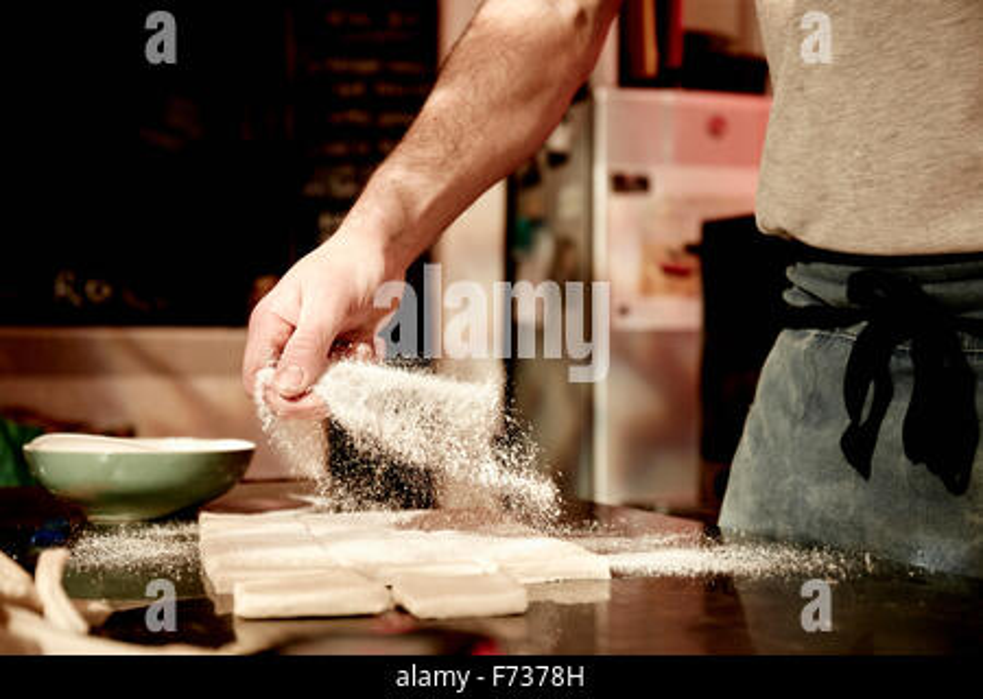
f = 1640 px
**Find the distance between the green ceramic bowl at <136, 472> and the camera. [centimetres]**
approx. 117.1 centimetres

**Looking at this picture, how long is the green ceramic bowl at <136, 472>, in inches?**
approx. 6.1 inches

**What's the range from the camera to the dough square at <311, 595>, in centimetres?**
approx. 89.3 centimetres

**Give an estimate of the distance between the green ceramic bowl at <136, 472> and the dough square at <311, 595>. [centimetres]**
approx. 32.3 centimetres

